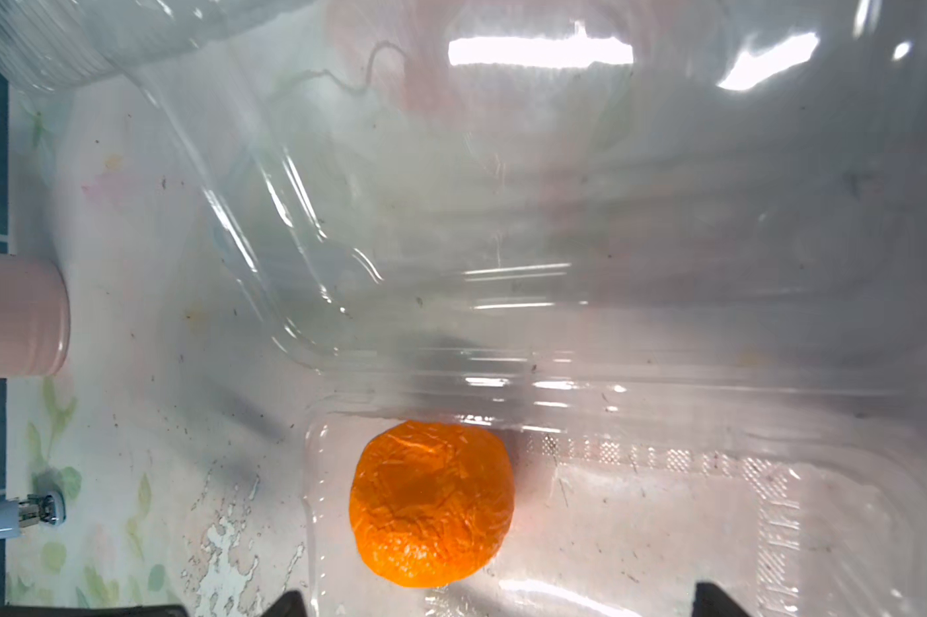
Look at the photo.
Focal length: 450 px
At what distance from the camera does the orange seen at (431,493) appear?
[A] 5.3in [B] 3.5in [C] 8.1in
A
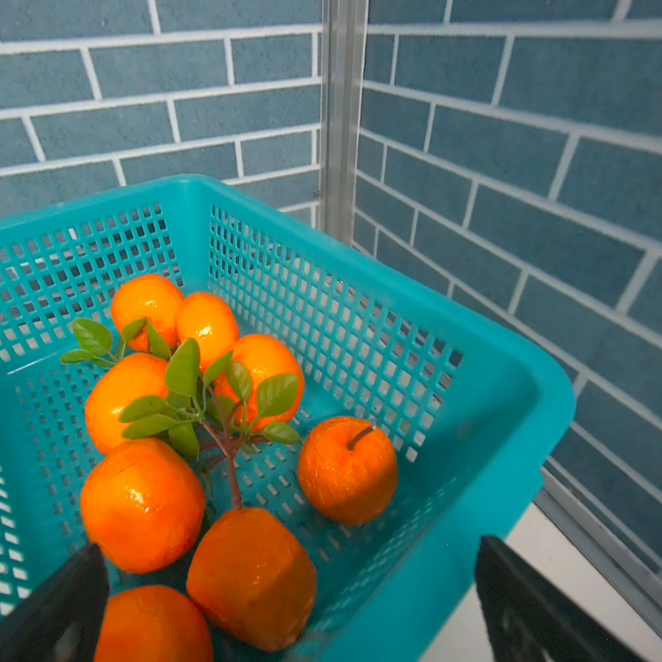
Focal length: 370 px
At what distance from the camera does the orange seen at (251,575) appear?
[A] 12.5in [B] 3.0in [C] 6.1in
C
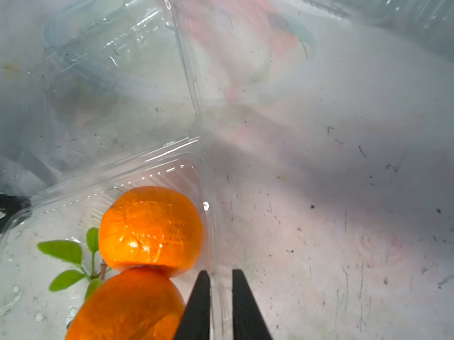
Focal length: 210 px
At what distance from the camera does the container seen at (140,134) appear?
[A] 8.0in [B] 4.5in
A
